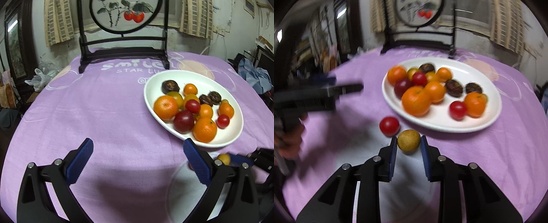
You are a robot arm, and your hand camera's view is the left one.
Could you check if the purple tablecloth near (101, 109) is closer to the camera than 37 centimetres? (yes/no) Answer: Yes
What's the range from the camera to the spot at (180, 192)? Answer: 12.4 centimetres
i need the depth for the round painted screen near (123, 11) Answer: 28.4 centimetres
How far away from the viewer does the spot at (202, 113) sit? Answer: 18.5 centimetres
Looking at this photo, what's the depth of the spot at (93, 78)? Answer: 33.1 centimetres
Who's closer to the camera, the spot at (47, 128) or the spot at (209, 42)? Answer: The spot at (47, 128)
